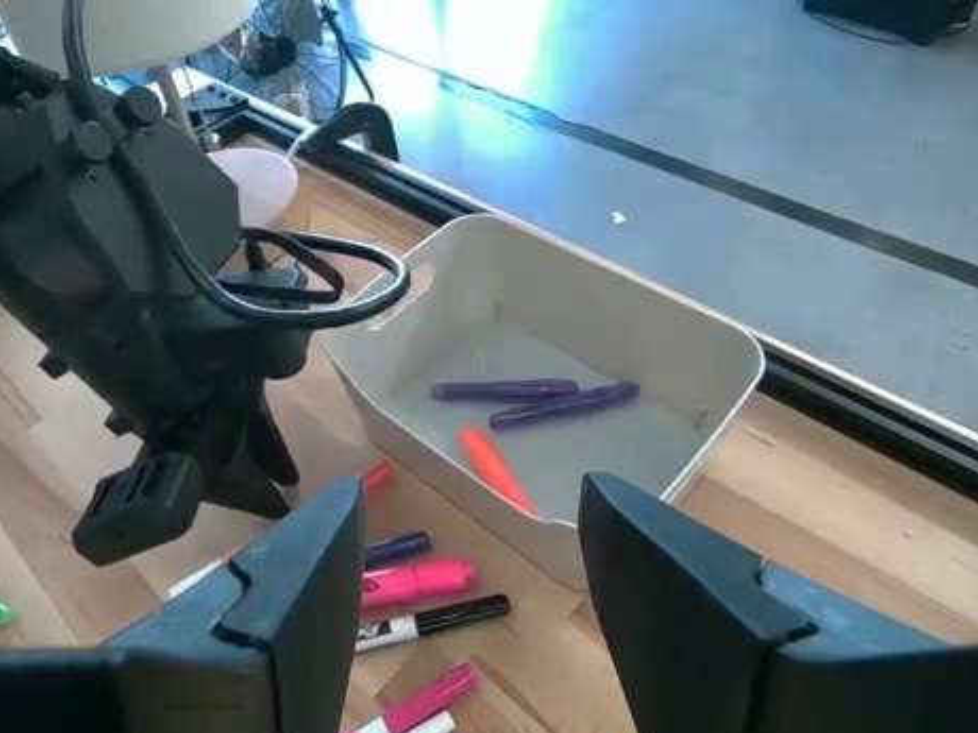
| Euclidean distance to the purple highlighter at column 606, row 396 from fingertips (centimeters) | 31.4 |
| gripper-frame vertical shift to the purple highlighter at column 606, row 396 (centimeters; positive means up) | -9.3 |
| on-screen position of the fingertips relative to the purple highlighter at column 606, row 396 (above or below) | below |
